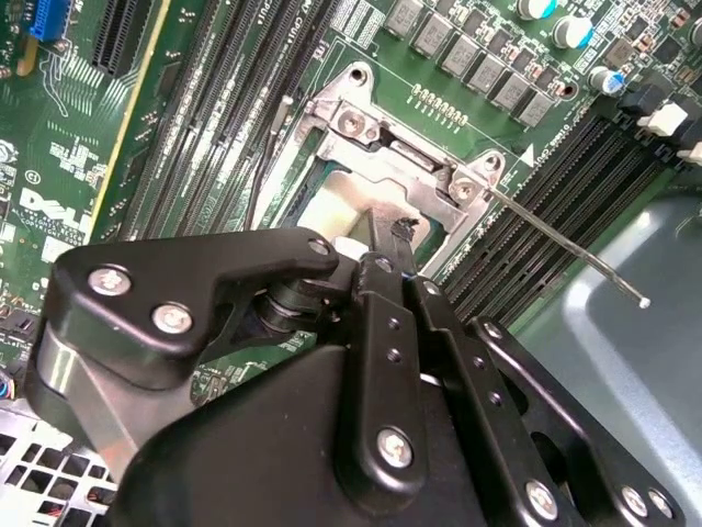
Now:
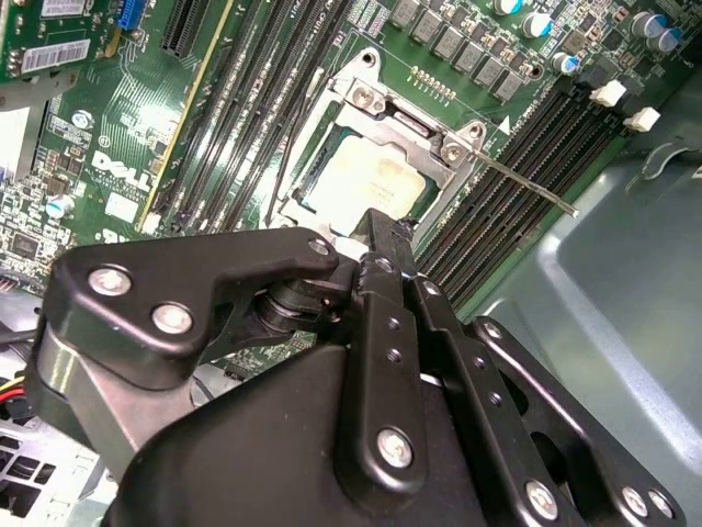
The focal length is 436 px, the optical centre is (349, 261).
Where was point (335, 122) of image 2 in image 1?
[316, 154]
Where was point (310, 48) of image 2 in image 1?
[284, 63]
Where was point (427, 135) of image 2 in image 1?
[432, 169]
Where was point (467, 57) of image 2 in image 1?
[484, 74]
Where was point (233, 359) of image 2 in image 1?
hidden
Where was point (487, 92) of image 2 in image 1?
[507, 116]
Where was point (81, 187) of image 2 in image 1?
[10, 230]
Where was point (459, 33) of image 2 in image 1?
[473, 43]
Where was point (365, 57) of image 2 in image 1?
[354, 73]
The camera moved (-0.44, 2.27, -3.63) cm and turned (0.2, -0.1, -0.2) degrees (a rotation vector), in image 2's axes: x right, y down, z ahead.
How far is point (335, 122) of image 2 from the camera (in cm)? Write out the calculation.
Same point in image 1: (316, 154)
Lens distortion: small
Corrected for the turn = (316, 154) rotated by (-0.2, 0.1, 0.2) degrees = (317, 156)
Shift in y = 156 - 122 = 34 px
Pixels from centre = 156 - 261 = -105 px
Depth = (focal length * move down - pixels from centre * move ahead) / shift = (436 * 2.27 - (-105) * (-3.63)) / 34 = (989.72 - 381.15) / 34 = 608.57 / 34 = 17.9 cm
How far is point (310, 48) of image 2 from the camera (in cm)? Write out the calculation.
Same point in image 1: (284, 63)
Lens distortion: small
Corrected for the turn = (284, 63) rotated by (-0.2, 0.1, 0.2) degrees = (286, 65)
Shift in x = 286 - 310 = -24 px
Pixels from centre = 286 - 349 = -63 px
Depth = (focal length * move right - pixels from centre * move ahead) / shift = (436 * (-0.44) - (-63) * (-3.63)) / (-24) = (-191.84 - 228.69) / (-24) = -420.53 / (-24) = 17.5 cm
